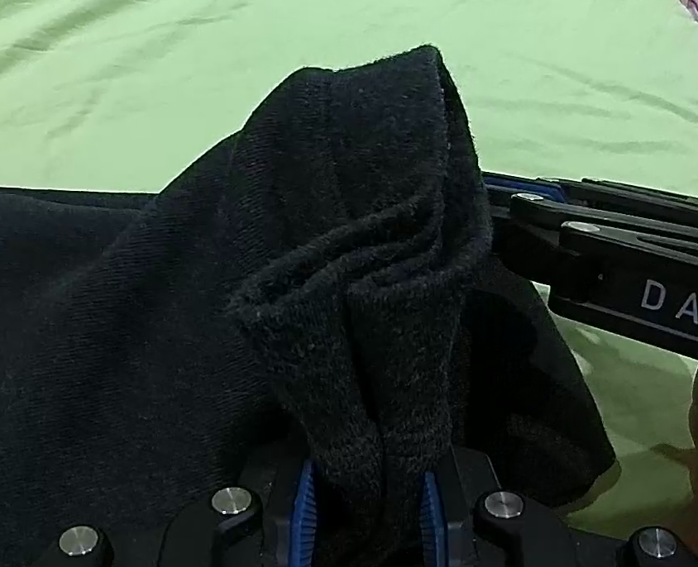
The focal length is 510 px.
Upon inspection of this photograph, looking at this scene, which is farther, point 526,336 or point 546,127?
point 546,127

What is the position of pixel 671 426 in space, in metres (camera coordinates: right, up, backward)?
(0.148, -0.067, -0.195)

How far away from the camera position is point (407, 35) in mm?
316

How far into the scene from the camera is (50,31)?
0.246 m

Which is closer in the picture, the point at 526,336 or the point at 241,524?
the point at 241,524

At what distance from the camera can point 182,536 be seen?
0.069m

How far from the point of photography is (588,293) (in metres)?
0.108

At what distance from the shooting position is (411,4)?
342mm

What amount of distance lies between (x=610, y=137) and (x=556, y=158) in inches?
2.45

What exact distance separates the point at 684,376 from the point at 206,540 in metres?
0.237

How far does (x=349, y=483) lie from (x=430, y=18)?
34.3 centimetres

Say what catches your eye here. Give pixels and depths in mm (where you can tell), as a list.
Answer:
- black pants (65, 364)
- green bedsheet (131, 7): 272 mm

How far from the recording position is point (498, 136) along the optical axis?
0.269 metres

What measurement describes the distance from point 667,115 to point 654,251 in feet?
1.052

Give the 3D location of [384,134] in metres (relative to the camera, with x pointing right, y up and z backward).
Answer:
(0.007, 0.030, -0.100)

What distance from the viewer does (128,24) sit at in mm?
262

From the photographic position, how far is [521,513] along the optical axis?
7.3 cm

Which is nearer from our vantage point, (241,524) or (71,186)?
(241,524)
